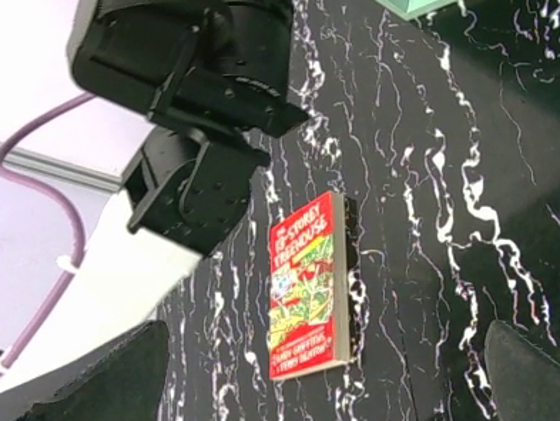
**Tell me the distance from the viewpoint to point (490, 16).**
53.3 cm from the camera.

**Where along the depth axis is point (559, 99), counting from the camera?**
It's roughly 44.1 cm from the lens.

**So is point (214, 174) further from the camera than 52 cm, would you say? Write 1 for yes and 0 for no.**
0

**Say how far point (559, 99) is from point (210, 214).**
29.8 cm or so.

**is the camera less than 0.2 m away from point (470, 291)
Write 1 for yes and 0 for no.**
0

